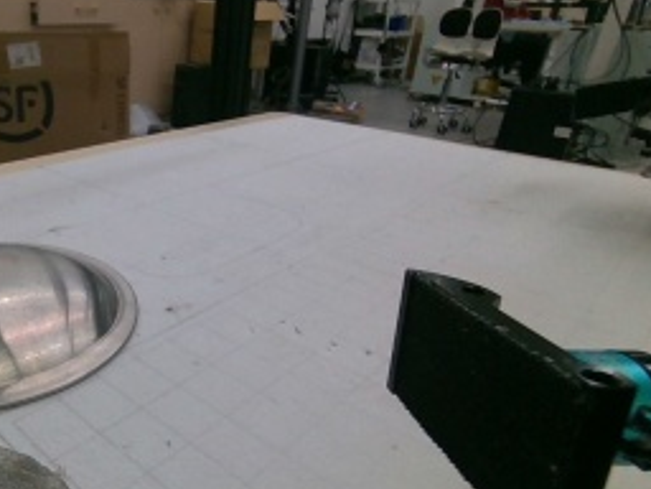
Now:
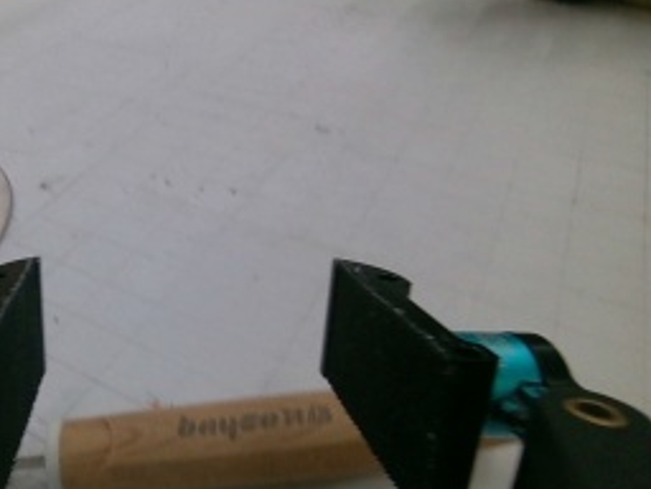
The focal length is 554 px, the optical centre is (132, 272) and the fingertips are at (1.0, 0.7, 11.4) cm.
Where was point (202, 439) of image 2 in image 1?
out of view
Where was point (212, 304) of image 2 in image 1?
[343, 465]
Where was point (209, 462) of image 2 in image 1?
out of view
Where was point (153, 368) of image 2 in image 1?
out of view
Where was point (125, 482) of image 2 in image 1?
out of view
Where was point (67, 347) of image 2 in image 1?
[177, 475]
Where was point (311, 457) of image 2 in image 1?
out of view
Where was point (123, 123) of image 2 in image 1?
[255, 267]
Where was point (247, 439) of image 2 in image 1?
out of view
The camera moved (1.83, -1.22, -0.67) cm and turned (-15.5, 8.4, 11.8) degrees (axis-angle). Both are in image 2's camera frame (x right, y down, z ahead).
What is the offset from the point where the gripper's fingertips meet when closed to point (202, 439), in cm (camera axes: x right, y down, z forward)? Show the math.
Same point in image 1: out of view, so can't triangulate
Depth ~ 14.3 cm
Right of the camera = (x - centre x) * depth / focal length = (202 - 132) * 14.3 / 554 = 1.8 cm
Down from the camera = (y - centre y) * depth / focal length = (439 - 272) * 14.3 / 554 = 4.3 cm
From the fingertips = (right, down, depth) - fingertips = (1.8, 4.3, 14.3) - (1.0, 0.7, 11.4) = (0.8, 3.6, 2.9) cm
Would closing now pinch that exact spot? no
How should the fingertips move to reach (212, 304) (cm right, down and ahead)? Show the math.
Same point in image 1: (343, 465)
Lens distortion: small
Without the rotation = (343, 465) rotated by (15.5, -8.4, -11.8) degrees = (264, 269)
Disparity in x = 264 - 212 = 52 px
Pixels from centre = 264 - 132 = 132 px
Depth = (focal length * move right - pixels from centre * move ahead) / disparity = (554 * 1.83 - 132 * (-0.67)) / 52 = (1013.82 - (-88.44)) / 52 = 1102.26 / 52 = 21.2 cm
Right of the camera = (x - centre x) * depth / focal length = (212 - 132) * 21.2 / 554 = 3.1 cm
Down from the camera = (y - centre y) * depth / focal length = (304 - 272) * 21.2 / 554 = 1.2 cm
From the fingertips = (right, down, depth) - fingertips = (3.1, 1.2, 21.2) - (1.0, 0.7, 11.4) = (2.1, 0.5, 9.8) cm
Would closing now pinch that exact spot? no
